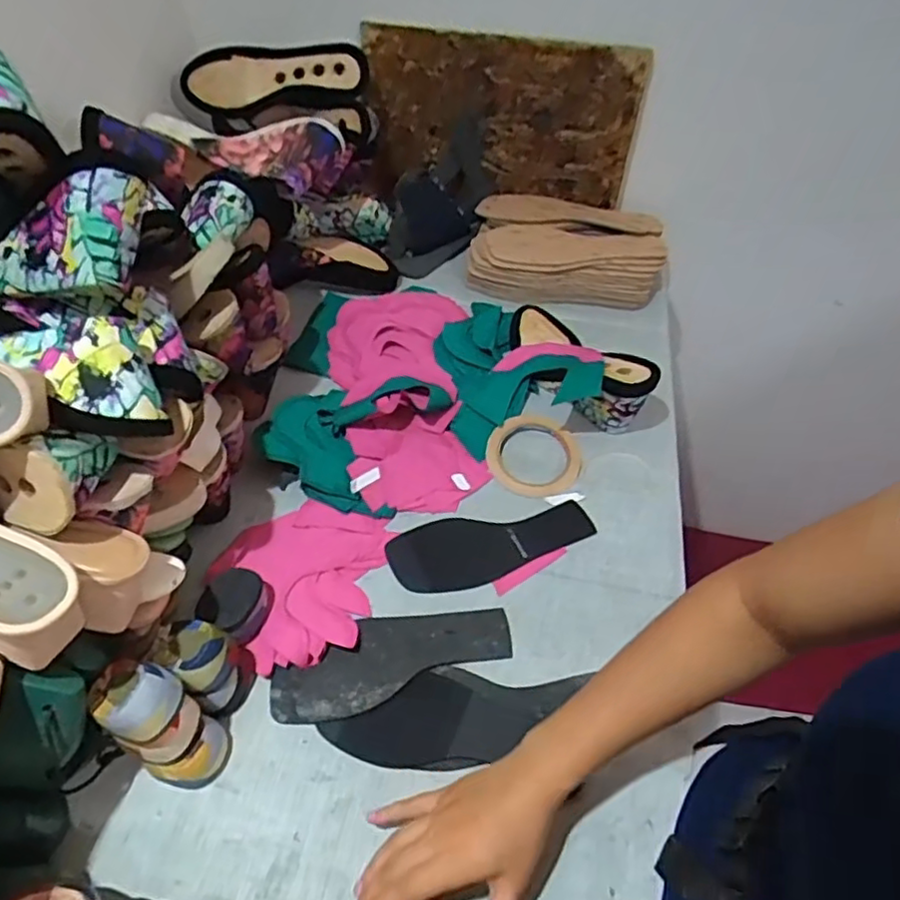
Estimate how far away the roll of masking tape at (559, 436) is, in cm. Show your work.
Edges: (485, 458), (582, 458)
Actual size ≈ 10.5 cm
Size in pixels = 582 − 485 = 97 px
Focal length ≈ 660 px
Distance from the camera = focal length × actual size / size in pixels = 660 × 10.5 / 97 = 71.4 cm
